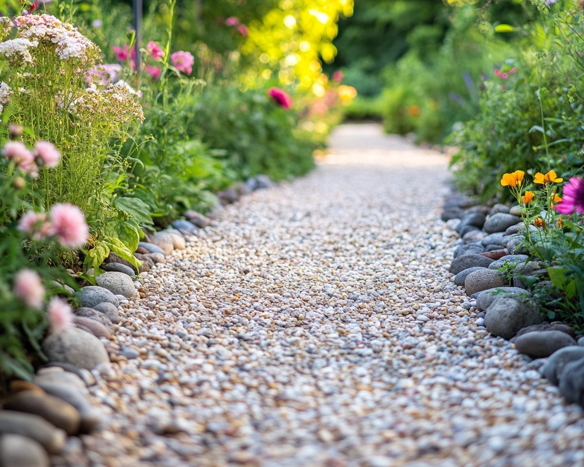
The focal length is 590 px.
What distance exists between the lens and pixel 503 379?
1915 millimetres

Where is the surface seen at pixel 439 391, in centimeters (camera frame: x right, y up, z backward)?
(47, -50, -185)

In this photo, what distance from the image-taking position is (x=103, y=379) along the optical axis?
188 cm

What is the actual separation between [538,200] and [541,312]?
0.60 meters

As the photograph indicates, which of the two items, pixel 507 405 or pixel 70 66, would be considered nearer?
pixel 507 405

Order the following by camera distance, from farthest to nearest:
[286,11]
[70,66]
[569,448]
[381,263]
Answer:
[286,11]
[381,263]
[70,66]
[569,448]

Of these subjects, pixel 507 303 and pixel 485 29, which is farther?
pixel 485 29

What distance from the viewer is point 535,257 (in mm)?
2592

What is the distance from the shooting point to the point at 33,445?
4.51 ft

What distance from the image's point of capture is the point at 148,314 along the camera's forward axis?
240 cm

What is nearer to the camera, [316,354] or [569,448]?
[569,448]

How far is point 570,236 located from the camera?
224 centimetres

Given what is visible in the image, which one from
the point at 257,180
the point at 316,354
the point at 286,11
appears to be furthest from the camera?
the point at 286,11

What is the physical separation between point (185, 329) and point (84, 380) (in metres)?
0.52

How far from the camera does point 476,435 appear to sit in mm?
1595

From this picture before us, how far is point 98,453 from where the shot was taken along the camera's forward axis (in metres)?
1.49

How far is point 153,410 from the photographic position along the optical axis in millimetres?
1702

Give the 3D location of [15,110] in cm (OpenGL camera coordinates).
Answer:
(-113, 50, -239)

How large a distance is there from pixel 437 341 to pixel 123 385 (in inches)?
45.5

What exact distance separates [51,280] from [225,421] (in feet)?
2.86

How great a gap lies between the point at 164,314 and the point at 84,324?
0.41m

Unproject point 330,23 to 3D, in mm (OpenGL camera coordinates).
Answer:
(549, 3017, -8406)

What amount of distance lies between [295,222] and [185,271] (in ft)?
4.31
